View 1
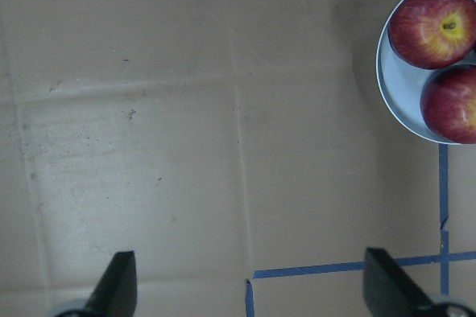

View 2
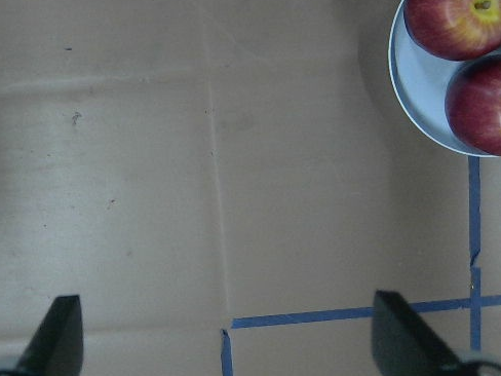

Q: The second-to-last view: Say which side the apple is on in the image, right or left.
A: Right.
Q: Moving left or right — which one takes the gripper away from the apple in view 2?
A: Left.
